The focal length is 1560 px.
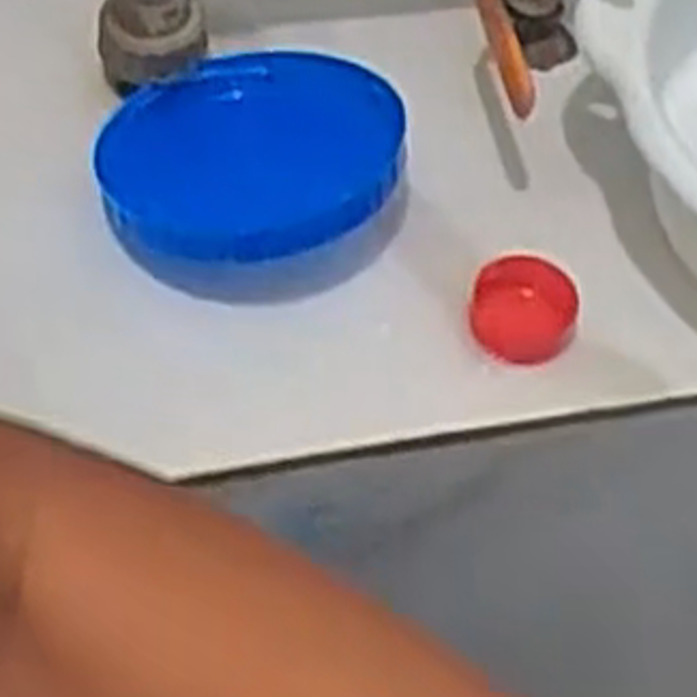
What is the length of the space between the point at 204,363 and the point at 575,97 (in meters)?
0.21

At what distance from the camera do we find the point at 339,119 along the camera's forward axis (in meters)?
0.61

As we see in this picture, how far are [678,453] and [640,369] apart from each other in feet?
0.14

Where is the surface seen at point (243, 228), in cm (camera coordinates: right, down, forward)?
(-3.8, -4.4, 56.8)

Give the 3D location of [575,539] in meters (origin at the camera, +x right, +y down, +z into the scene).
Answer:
(0.091, 0.075, 0.646)

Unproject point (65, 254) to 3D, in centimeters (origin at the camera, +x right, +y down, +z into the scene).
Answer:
(-11.2, -3.7, 61.3)

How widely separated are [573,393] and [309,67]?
17.3 centimetres

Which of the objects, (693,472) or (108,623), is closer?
(108,623)

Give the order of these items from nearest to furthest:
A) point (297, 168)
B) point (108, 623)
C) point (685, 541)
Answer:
point (108, 623) → point (297, 168) → point (685, 541)

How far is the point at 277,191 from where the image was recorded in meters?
0.58

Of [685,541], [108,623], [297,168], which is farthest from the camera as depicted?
[685,541]

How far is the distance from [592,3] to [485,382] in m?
0.15

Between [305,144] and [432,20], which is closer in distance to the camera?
[305,144]

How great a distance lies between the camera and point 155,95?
2.101ft

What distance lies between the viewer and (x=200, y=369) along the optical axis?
596 millimetres

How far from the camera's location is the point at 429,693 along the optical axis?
356mm

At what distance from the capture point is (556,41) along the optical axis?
699mm

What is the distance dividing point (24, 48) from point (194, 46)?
80mm

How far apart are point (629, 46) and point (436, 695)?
0.32 m

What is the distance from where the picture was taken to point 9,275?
609 millimetres

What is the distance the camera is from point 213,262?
0.58 meters

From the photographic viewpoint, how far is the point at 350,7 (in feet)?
2.28
